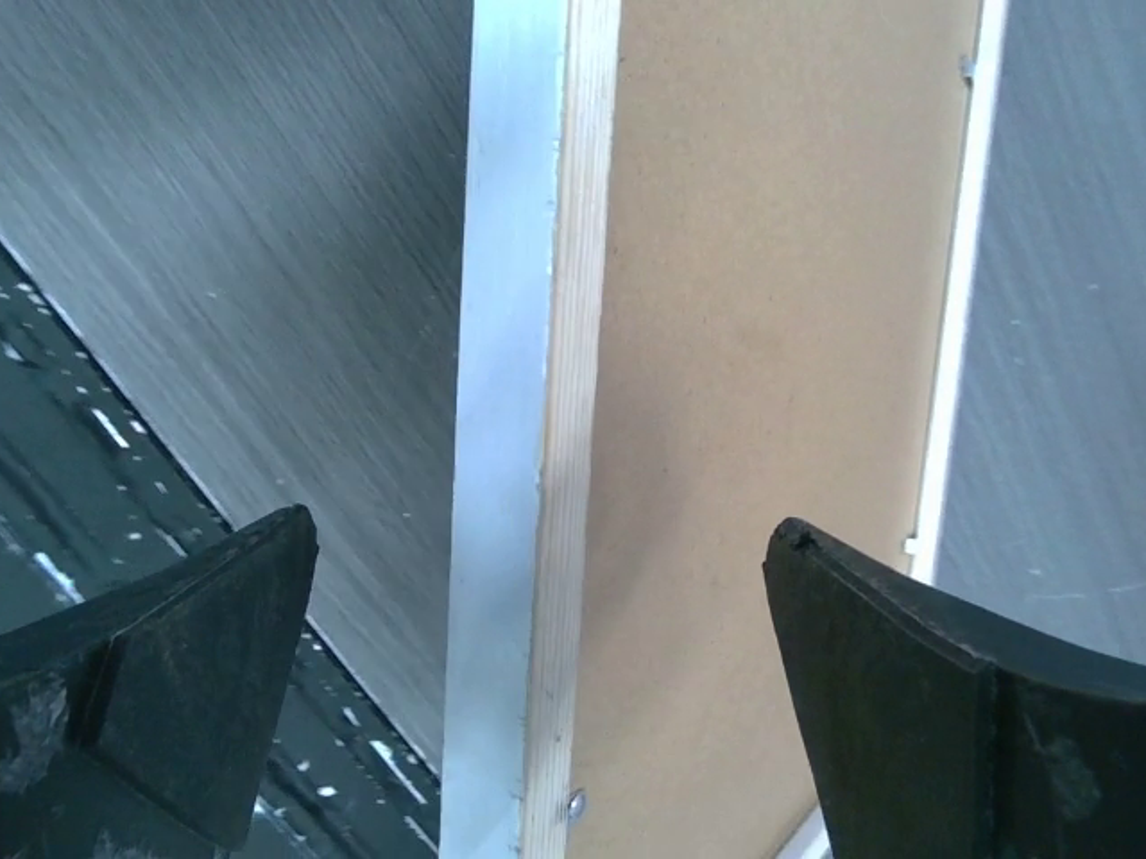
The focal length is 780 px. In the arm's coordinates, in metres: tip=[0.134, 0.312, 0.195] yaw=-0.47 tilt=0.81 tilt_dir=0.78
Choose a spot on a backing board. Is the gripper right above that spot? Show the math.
Backing board: at (769, 269)
Going straight down, the gripper lands at: (535, 532)
Offset right in the image ≈ 0.079 m
Offset up in the image ≈ 0.056 m
Image right, in the arm's axes = (cos(yaw), sin(yaw)) = (cos(-0.47), sin(-0.47)) = (0.892, -0.453)
Image up, in the arm's axes = (-sin(yaw), cos(yaw)) = (0.453, 0.892)
Move = offset right * image right + offset up * image up = 0.079 * (0.892, -0.453) + 0.056 * (0.453, 0.892) = (0.096, 0.014) m
Target = tip + move = (0.134, 0.312) + (0.096, 0.014) = (0.230, 0.326) m
Length of the move = sqrt(0.096^2 + 0.014^2) = 0.097 m
Lined up (within 0.02 m)? 0.097 >= 0.02, so no
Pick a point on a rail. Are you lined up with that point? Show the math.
Rail: at (511, 269)
Going straight down, the gripper lands at: (535, 532)
Offset right in the image ≈ -0.008 m
Offset up in the image ≈ 0.049 m
Image right, in the arm's axes = (cos(yaw), sin(yaw)) = (cos(-0.47), sin(-0.47)) = (0.892, -0.453)
Image up, in the arm's axes = (-sin(yaw), cos(yaw)) = (0.453, 0.892)
Move = offset right * image right + offset up * image up = -0.008 * (0.892, -0.453) + 0.049 * (0.453, 0.892) = (0.015, 0.047) m
Target = tip + move = (0.134, 0.312) + (0.015, 0.047) = (0.149, 0.359) m
Length of the move = sqrt(0.015^2 + 0.047^2) = 0.049 m
Lined up (within 0.02 m)? 0.049 >= 0.02, so no
